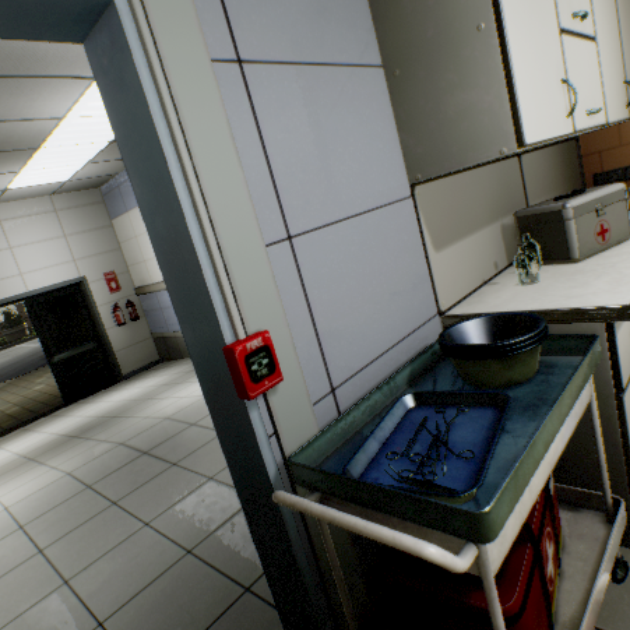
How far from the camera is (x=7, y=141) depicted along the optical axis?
4.86 metres

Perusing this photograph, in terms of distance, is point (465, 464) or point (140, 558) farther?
point (140, 558)

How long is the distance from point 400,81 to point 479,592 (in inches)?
64.0

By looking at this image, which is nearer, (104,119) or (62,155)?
(104,119)

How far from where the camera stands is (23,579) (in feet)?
7.92

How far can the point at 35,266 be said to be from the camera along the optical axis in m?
7.90

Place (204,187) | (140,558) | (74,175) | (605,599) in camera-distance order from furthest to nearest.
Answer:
1. (74,175)
2. (140,558)
3. (605,599)
4. (204,187)

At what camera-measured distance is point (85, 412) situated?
6597 mm

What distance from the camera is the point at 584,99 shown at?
81.6 inches

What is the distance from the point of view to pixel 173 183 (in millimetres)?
1042

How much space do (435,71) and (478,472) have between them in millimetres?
1322

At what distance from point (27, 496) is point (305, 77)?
3.80 meters

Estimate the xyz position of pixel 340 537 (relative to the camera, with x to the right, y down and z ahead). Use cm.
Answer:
(7, 68, 137)

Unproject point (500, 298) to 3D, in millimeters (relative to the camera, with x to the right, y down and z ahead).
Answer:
(761, -68, 1933)

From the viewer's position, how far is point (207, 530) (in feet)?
8.06

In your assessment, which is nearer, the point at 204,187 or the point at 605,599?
the point at 204,187

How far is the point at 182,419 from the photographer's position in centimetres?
422

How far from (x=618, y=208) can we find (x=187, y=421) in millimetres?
3584

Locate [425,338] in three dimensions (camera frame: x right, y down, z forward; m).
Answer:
(0.43, 0.10, 1.83)

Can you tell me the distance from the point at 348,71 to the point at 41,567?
3.03 metres

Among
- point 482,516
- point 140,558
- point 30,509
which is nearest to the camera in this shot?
point 482,516

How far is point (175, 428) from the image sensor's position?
4058 millimetres

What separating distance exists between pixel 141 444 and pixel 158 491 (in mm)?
985
